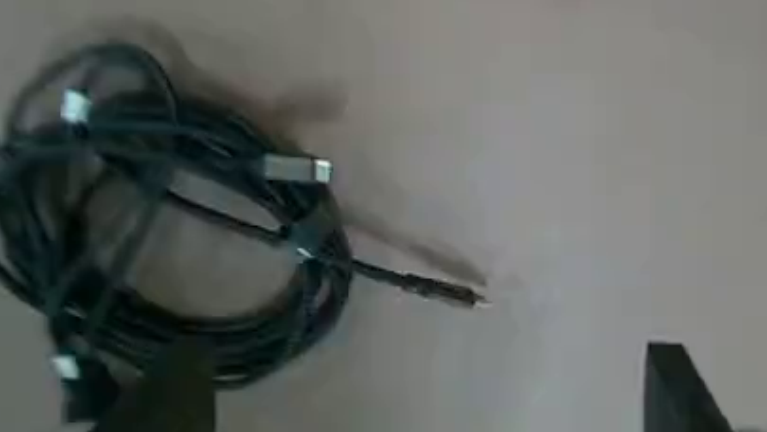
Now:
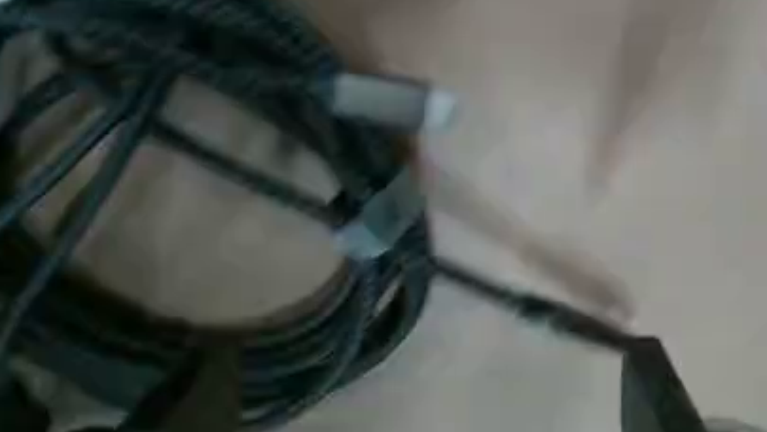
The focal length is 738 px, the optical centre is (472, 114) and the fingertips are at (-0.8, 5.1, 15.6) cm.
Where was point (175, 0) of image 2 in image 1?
[169, 120]
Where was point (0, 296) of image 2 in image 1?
[83, 311]
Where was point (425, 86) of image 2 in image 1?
[313, 157]
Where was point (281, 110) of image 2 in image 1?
[239, 179]
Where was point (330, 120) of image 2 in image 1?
[266, 181]
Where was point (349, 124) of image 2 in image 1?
[278, 182]
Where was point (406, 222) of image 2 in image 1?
[321, 239]
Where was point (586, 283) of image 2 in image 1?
[452, 265]
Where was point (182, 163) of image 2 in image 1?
[187, 217]
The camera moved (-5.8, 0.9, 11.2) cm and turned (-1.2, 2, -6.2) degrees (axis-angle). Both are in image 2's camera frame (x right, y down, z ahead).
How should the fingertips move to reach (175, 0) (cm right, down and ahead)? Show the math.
In image 1: (169, 120)
Lens distortion: small
With the camera's turn undone = (169, 120) rotated by (1.2, -2, 6.2) degrees = (140, 70)
Shift in y = 70 - 0 = 70 px
Pixels from centre = 70 - 114 = -44 px
Depth = (focal length * move down - pixels from centre * move ahead) / shift = (738 * 0.9 - (-44) * 11.2) / 70 = (664.2 - (-492.8)) / 70 = 1157 / 70 = 16.5 cm
Right of the camera = (x - centre x) * depth / focal length = (175 - 472) * 16.5 / 738 = -6.6 cm
Down from the camera = (y - centre y) * depth / focal length = (0 - 114) * 16.5 / 738 = -2.5 cm
From the fingertips = (right, down, depth) - fingertips = (-6.6, -2.5, 16.5) - (-0.8, 5.1, 15.6) = (-5.8, -7.6, 0.9) cm
Between the fingers? no
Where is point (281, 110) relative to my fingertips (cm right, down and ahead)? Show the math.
In image 1: (239, 179)
Lens distortion: small
With the camera's turn undone = (239, 179) rotated by (1.2, -2, 6.2) degrees = (206, 137)
Shift in x = 206 - 281 = -75 px
Pixels from centre = 206 - 472 = -266 px
Depth = (focal length * move right - pixels from centre * move ahead) / shift = (738 * (-5.8) - (-266) * 11.2) / (-75) = (-4280.4 - (-2979.2)) / (-75) = -1301.2 / (-75) = 17.3 cm
Right of the camera = (x - centre x) * depth / focal length = (281 - 472) * 17.3 / 738 = -4.5 cm
Down from the camera = (y - centre y) * depth / focal length = (110 - 114) * 17.3 / 738 = -0.1 cm
From the fingertips = (right, down, depth) - fingertips = (-4.5, -0.1, 17.3) - (-0.8, 5.1, 15.6) = (-3.7, -5.2, 1.7) cm
Between the fingers? no
